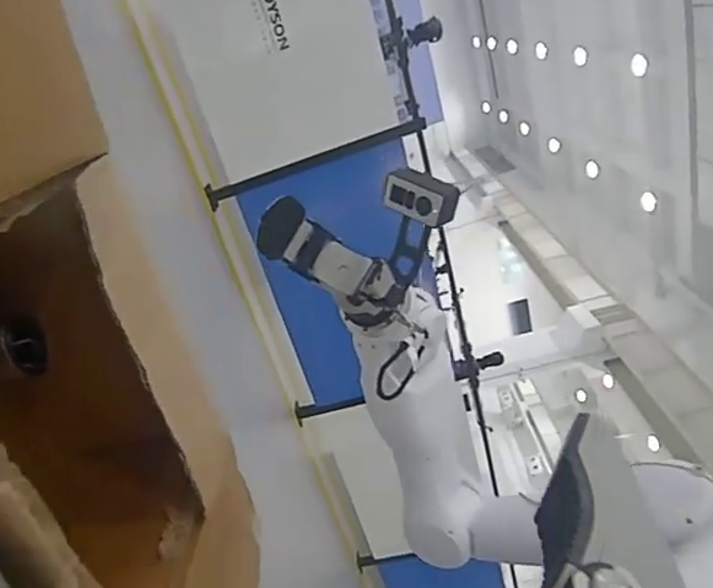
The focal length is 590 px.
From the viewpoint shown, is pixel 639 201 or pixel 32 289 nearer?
pixel 32 289

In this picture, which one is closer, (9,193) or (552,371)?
(9,193)

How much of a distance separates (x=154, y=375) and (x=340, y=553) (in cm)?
406.9

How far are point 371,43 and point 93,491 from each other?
9.196ft

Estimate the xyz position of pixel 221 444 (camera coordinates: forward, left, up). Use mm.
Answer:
(448, 106, -118)

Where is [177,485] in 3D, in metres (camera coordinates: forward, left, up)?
(0.409, 0.132, -0.140)

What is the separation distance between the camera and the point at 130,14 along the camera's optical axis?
109.92 inches

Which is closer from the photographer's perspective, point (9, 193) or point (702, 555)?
point (9, 193)

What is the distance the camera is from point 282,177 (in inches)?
124.82

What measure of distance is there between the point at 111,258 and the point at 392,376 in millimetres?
361

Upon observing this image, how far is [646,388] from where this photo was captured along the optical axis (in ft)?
19.50

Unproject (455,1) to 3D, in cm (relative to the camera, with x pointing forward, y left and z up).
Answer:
(740.5, -111.0, 329.1)

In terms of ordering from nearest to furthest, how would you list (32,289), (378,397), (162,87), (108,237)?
1. (108,237)
2. (32,289)
3. (378,397)
4. (162,87)

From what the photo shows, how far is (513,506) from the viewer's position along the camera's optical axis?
0.69 m

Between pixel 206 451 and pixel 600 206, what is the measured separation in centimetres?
742.8

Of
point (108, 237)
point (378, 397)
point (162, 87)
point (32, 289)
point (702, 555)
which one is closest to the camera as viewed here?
point (108, 237)

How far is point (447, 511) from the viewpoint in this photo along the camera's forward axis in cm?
68.8

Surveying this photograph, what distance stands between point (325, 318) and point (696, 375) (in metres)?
4.21

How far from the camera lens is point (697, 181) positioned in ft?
19.17

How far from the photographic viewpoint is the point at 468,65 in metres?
7.69

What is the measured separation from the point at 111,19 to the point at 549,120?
6.02 metres

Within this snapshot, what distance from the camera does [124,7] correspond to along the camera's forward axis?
2763 millimetres

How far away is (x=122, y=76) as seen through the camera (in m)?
2.52
